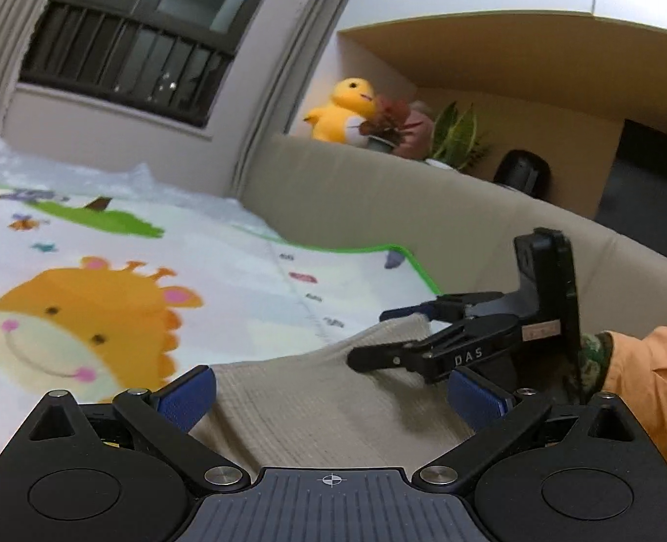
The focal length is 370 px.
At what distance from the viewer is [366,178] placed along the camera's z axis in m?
0.902

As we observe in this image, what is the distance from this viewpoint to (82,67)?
144.4cm

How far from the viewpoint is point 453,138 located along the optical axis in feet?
3.503

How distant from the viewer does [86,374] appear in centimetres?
22.6

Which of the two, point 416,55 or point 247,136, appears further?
point 247,136

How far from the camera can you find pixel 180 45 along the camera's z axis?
1.730 meters

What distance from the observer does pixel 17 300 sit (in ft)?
0.815

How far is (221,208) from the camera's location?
1.078 meters

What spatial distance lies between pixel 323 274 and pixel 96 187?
1.969ft

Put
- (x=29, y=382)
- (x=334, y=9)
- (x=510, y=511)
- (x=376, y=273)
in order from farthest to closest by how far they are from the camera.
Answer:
(x=334, y=9) > (x=376, y=273) > (x=29, y=382) > (x=510, y=511)

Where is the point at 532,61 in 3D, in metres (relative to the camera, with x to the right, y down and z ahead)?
(0.629, -0.667, 0.891)

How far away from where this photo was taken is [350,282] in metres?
0.732

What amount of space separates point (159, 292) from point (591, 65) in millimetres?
1155

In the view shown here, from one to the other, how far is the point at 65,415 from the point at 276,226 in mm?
1116

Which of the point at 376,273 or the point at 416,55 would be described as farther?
the point at 416,55

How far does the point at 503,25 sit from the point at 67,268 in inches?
45.27

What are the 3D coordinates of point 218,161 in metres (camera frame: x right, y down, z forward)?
(-0.678, -0.650, 2.019)

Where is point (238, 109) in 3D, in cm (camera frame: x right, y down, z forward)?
(-55.7, -95.6, 196.4)

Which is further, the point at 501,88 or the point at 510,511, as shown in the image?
the point at 501,88

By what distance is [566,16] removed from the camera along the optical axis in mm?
592

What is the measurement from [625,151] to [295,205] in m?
0.993

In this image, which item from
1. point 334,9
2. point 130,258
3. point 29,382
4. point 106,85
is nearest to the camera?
point 29,382

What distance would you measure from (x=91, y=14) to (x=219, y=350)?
2.213m
